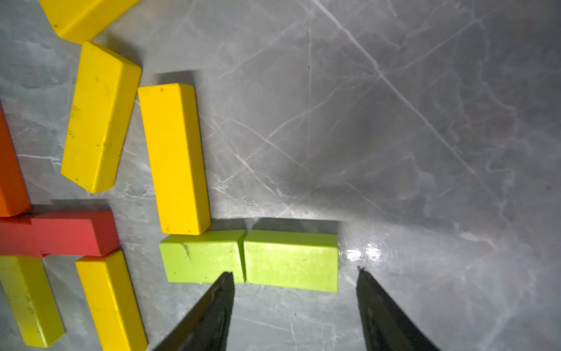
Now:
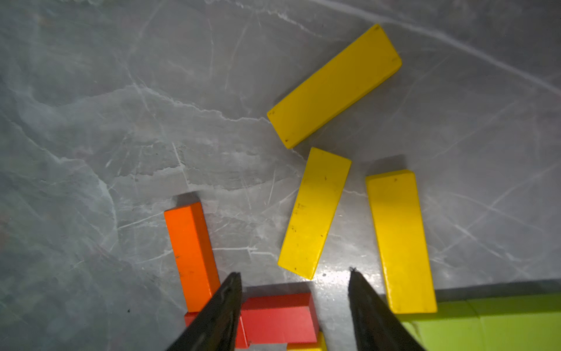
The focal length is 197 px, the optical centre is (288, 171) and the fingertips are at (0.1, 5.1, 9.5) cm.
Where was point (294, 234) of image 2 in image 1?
[73, 140]
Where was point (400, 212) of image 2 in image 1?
[167, 129]
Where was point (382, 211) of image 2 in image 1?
[152, 125]
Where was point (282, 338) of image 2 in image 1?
[71, 250]
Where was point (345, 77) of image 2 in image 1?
out of view
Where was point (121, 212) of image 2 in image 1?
out of view
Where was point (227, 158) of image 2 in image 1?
[21, 48]
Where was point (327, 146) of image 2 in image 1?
[120, 49]
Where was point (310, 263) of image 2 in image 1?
[90, 175]
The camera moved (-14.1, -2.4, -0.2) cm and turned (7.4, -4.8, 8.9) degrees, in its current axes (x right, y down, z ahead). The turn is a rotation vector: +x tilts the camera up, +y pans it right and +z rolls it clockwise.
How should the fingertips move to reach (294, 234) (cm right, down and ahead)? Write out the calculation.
Match in image 1: (73, 140)
Lens distortion: small
With the camera's turn undone = (73, 140) rotated by (-7.4, 4.8, -8.9) degrees = (106, 197)
Disparity in x = 106 - 294 = -188 px
Pixels from centre = 106 - 288 = -182 px
Depth = (focal length * move right - pixels from centre * move ahead) / disparity = (197 * (-14.1) - (-182) * (-0.2)) / (-188) = (-2777.7 - 36.4) / (-188) = -2814.1 / (-188) = 15.0 cm
Right of the camera: about 0.5 cm
Down from the camera: about 4.5 cm
From the fingertips = (right, down, depth) - fingertips = (0.5, 4.5, 15.0) - (0.1, 5.1, 9.5) = (0.4, -0.6, 5.5) cm
If I closed now, would that point be between the fingertips? no
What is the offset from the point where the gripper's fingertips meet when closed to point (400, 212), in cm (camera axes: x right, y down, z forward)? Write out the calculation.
Match in image 1: (167, 129)
Lens distortion: small
With the camera's turn undone = (167, 129) rotated by (-7.4, 4.8, -8.9) degrees = (187, 173)
Disparity in x = 187 - 400 = -213 px
Pixels from centre = 187 - 288 = -101 px
Depth = (focal length * move right - pixels from centre * move ahead) / disparity = (197 * (-14.1) - (-101) * (-0.2)) / (-213) = (-2777.7 - 20.2) / (-213) = -2797.9 / (-213) = 13.1 cm
Right of the camera: about 7.4 cm
Down from the camera: about 2.5 cm
From the fingertips = (right, down, depth) - fingertips = (7.4, 2.5, 13.1) - (0.1, 5.1, 9.5) = (7.3, -2.6, 3.6) cm
If I closed now, would that point be between the fingertips? no
